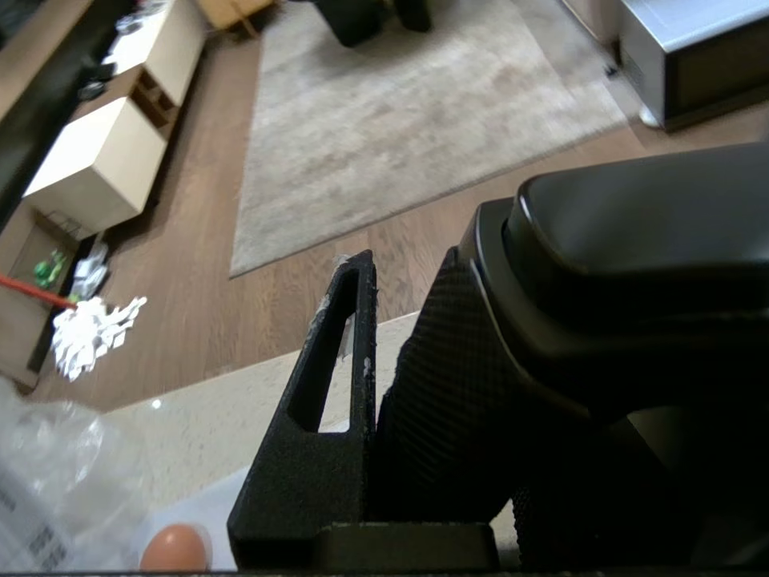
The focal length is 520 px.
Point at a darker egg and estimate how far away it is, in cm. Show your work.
Position in the image: (175, 548)
Opposite edges: (147, 547), (207, 548)
Size in the image = √((207 − 147)² + (548 − 547)²) = 60 px
Physical size ≈ 4.2 cm
Depth = focal length × physical size / size in the image = 520 × 4.2 / 60 = 36.4 cm
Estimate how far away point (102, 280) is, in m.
2.484
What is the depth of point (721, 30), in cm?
134.9
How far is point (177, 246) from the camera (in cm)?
239.4
